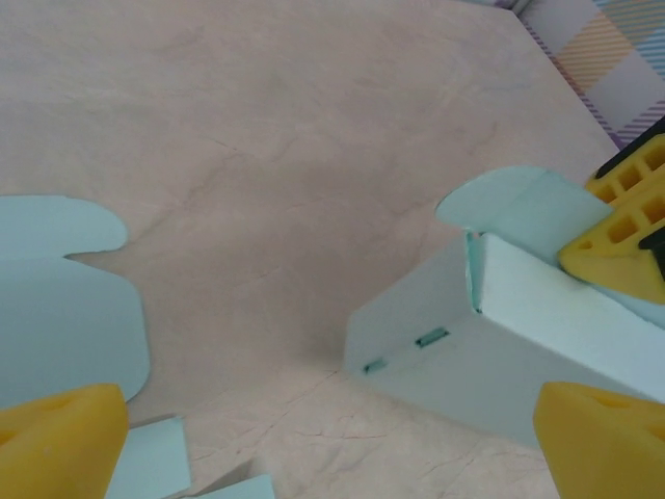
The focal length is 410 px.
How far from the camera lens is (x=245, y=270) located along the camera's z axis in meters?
0.277

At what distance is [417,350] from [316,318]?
0.359 feet

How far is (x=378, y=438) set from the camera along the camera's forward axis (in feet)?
0.842

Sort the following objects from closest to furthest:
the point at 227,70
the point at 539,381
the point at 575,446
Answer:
the point at 575,446
the point at 539,381
the point at 227,70

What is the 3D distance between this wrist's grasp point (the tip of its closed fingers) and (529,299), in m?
0.109

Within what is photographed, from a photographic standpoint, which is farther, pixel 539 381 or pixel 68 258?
pixel 68 258

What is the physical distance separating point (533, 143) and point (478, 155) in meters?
0.113

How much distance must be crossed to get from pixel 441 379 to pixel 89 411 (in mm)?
161

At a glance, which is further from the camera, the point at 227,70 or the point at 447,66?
the point at 447,66

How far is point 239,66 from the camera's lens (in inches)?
14.60

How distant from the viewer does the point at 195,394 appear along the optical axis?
0.751 feet

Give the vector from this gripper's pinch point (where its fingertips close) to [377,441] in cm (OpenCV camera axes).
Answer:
(3.1, 8.5, 16.3)

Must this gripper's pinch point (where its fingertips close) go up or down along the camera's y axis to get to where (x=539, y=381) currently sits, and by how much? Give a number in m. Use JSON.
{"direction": "down", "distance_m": 0.022}

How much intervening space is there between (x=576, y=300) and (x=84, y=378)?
0.242 meters

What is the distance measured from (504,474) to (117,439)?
27.5 centimetres

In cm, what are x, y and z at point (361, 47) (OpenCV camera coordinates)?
(3.9, -23.1, 46.2)

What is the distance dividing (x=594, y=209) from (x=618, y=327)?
61 millimetres

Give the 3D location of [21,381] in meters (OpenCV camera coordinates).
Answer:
(-0.152, 0.065, 0.201)

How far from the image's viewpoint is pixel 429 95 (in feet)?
1.536

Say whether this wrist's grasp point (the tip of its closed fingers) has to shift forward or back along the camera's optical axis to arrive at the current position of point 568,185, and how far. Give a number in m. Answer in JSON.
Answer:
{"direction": "forward", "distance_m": 0.060}

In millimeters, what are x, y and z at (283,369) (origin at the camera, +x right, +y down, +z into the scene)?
(-27, 74, 255)

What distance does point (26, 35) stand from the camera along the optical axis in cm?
29.8

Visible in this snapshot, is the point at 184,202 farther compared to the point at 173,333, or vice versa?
the point at 184,202

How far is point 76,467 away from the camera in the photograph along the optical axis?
0.077 meters

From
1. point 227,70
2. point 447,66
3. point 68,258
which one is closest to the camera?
point 68,258

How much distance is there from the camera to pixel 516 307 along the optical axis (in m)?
0.159

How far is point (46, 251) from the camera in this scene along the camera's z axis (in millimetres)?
232
